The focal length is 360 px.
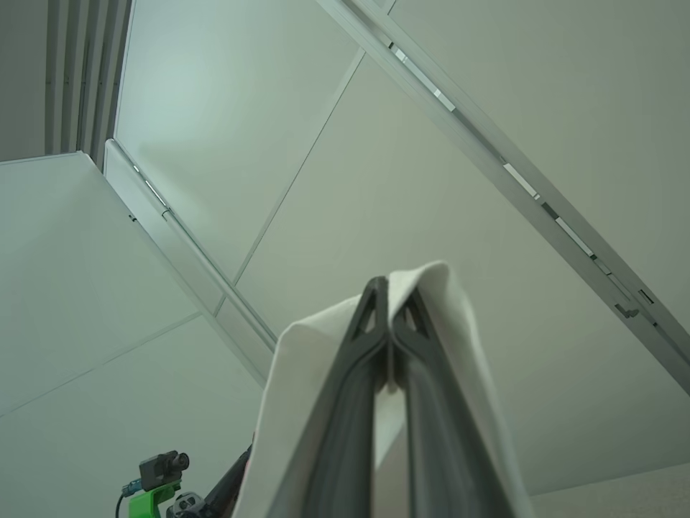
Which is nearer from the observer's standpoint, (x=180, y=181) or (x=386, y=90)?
(x=386, y=90)

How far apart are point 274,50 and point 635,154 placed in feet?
2.33

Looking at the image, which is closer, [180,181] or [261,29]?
[261,29]

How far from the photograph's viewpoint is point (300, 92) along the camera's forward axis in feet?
2.50

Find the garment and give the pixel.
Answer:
[292, 374]

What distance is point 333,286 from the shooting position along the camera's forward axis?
34.91 inches

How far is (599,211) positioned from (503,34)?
326mm

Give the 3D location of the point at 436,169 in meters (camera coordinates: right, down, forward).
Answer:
(0.174, -0.169, 0.657)

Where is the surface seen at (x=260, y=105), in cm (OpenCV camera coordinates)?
(-19.1, -35.2, 83.0)

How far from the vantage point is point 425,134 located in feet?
2.13

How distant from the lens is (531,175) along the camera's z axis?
1.874 feet

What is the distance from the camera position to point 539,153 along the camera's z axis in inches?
22.37

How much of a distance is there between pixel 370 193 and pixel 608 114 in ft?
1.43

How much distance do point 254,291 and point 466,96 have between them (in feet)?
2.48

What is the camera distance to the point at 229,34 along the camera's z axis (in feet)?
2.71

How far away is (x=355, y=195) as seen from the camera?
2.535ft

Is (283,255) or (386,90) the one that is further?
(283,255)

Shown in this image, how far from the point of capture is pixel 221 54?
85.3cm
